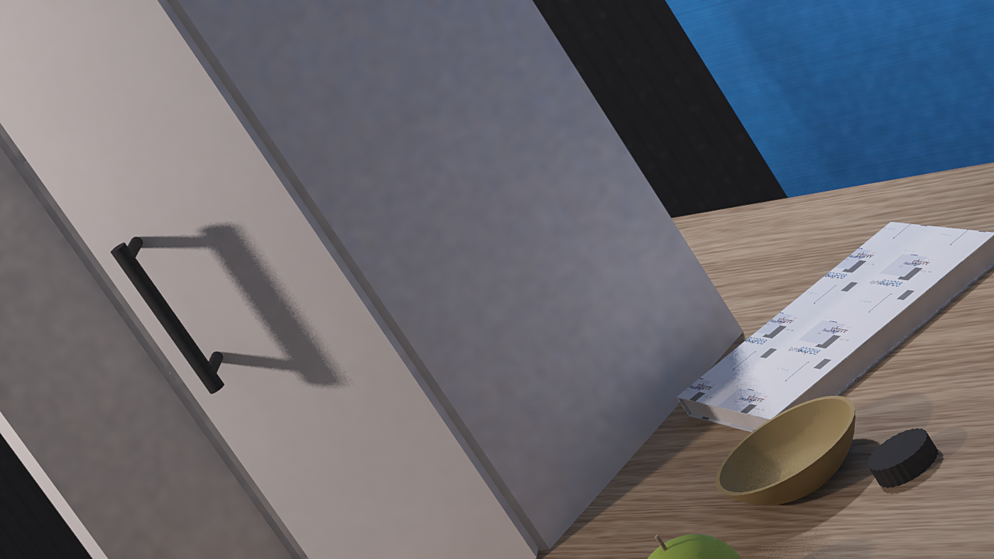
[INFO] the cap located at x=902, y=457 to the book located at x=842, y=324 straight line (m): 0.23
[INFO] the book located at x=842, y=324 depth (m): 1.94
[INFO] depth reading for the cap located at x=902, y=457 (m): 1.72
[INFO] the bowl located at x=789, y=453 ↔ the spot at x=384, y=545 distance (m): 0.28
[INFO] d(the spot at x=689, y=357, the spot at x=575, y=397) (m): 0.11
[INFO] the bowl located at x=789, y=453 depth (from camera) (m): 1.84
[INFO] camera depth of the spot at x=575, y=397 (m): 1.97
[INFO] camera range to the spot at x=412, y=51 (m): 1.93
